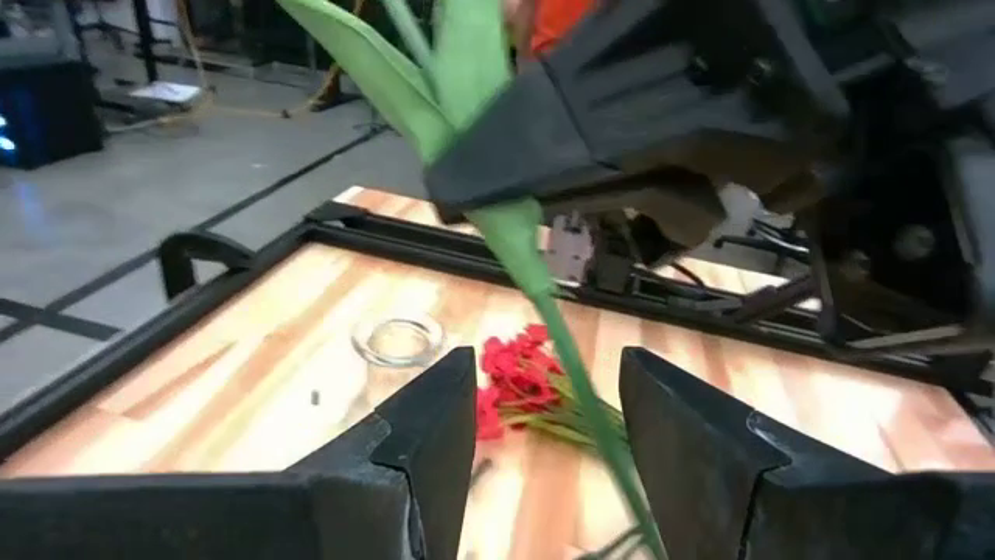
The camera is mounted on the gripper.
Calculate the end-effector-frame translation, excluding approach, that aligns the gripper with the leaves located at <498, 210>.
[a] 1.1 centimetres left; 3.2 centimetres up [b] 1.1 centimetres left; 3.2 centimetres down
-> a
Work out how much the end effector should move sideways and vertically to point at the green-stemmed flower located at <535, 266>.
-> 0.3 centimetres left; 2.0 centimetres up
Compute the distance along the gripper's forward axis from the finger tips to the leaves located at <498, 210>.
-> 1.6 centimetres
How much does the wrist need to advance for the fingertips to be even with the green-stemmed flower located at <535, 266>?
[a] 1.4 centimetres [b] 2.8 centimetres
-> a
